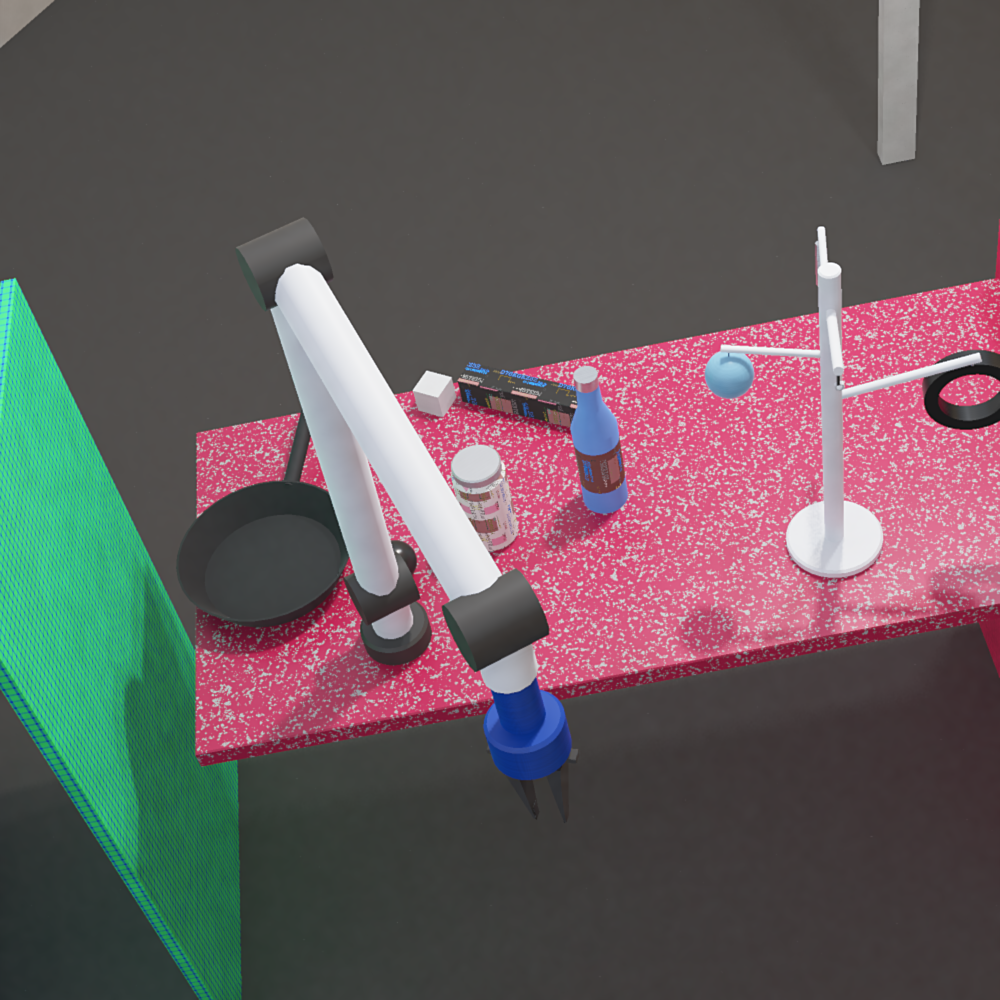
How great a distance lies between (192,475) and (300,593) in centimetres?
133.3

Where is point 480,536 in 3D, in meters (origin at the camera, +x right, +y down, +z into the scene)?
(-0.025, 0.047, 2.289)

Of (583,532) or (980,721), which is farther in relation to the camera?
(980,721)

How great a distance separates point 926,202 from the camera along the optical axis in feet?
12.404

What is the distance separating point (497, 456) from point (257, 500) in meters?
0.375

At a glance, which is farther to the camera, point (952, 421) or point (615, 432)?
point (615, 432)

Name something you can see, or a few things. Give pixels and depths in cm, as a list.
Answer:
- bottle [597, 446]: 223.0 cm
- box [518, 394]: 243.6 cm

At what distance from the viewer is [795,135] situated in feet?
13.110

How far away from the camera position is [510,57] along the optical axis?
4365 millimetres

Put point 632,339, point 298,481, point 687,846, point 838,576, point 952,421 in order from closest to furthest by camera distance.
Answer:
point 952,421 < point 838,576 < point 298,481 < point 687,846 < point 632,339

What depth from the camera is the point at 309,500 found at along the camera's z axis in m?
2.390

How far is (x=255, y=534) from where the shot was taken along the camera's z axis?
239.5 centimetres

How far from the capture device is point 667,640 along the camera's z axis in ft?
7.145

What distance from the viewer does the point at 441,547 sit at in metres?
1.556

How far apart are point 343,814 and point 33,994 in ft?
1.894

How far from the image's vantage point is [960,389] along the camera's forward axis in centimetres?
237.5

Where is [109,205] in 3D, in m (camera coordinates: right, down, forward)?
(-0.937, -0.707, 4.222)

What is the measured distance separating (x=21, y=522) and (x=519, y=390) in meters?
0.701
